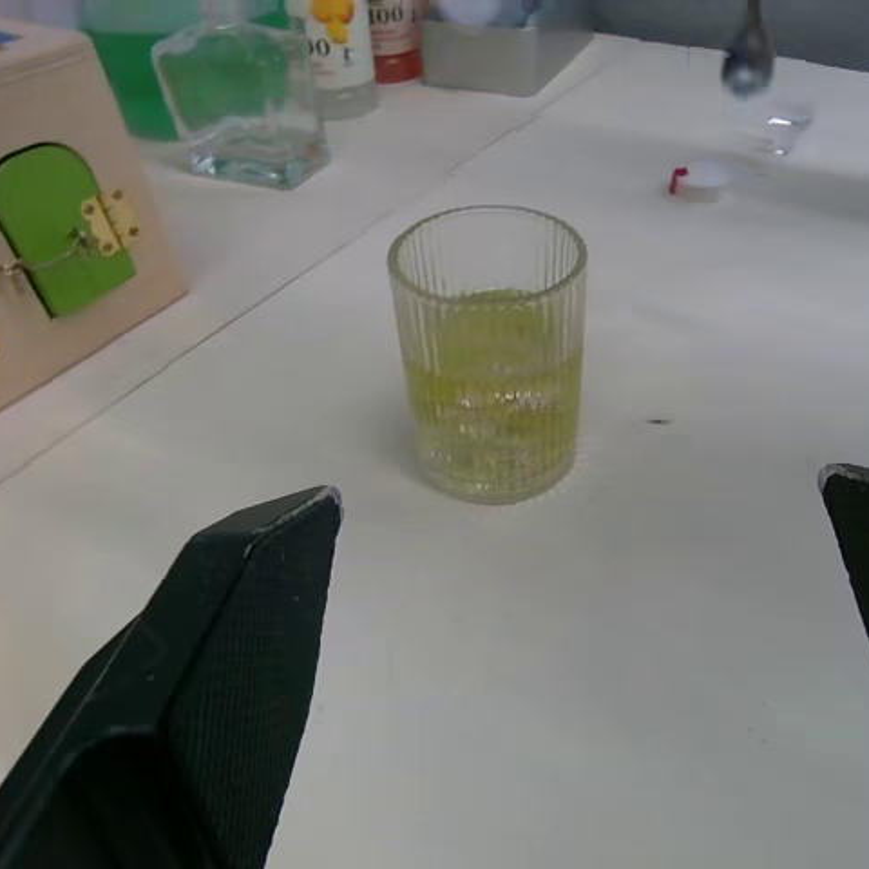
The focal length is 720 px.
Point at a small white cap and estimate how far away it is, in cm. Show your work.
Position in the image: (699, 181)
Endpoints: (673, 176), (728, 184)
Apparent size = √((728 - 673)² + (184 - 176)²) = 56 px
True size ≈ 3.5 cm
Depth = focal length × true size / apparent size = 720 × 3.5 / 56 = 45.0 cm
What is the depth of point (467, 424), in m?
0.270
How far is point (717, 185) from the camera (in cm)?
45.0
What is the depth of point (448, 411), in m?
0.268
